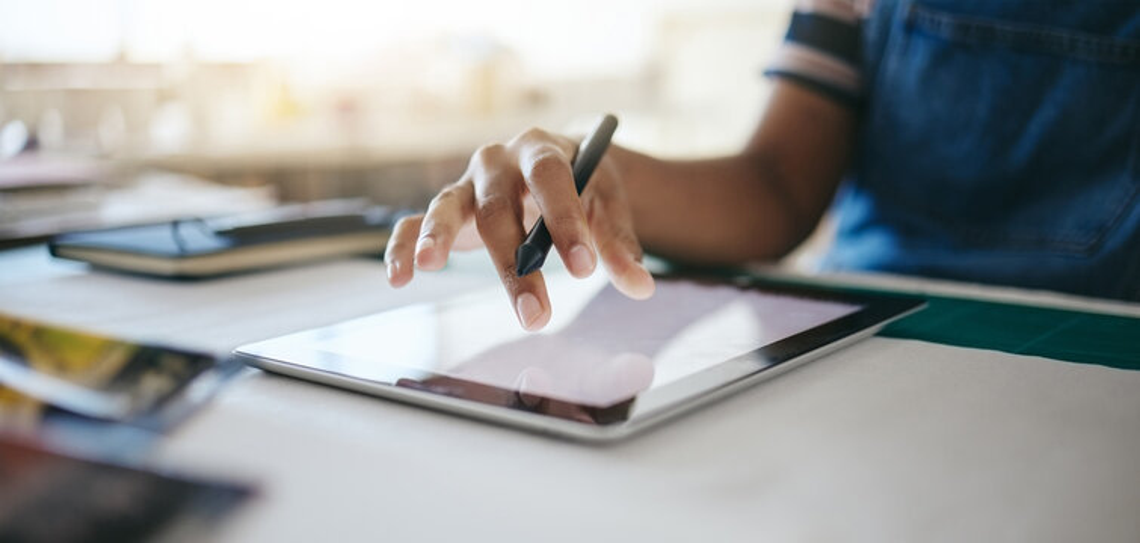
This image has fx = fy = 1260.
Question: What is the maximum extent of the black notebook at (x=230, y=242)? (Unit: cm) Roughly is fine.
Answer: 20 cm.

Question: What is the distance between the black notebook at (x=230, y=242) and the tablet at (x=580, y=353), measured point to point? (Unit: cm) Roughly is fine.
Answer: 31 cm.

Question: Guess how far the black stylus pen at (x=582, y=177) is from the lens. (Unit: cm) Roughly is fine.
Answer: 62 cm.

